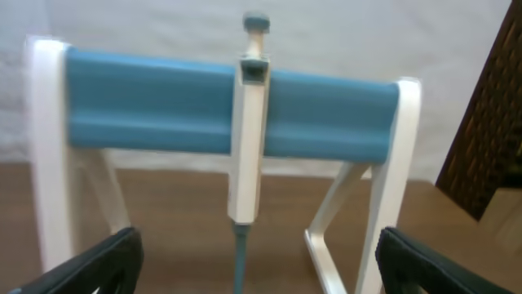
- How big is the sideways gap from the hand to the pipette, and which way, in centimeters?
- left by 1.1 cm
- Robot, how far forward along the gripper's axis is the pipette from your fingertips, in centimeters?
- 11.8 cm
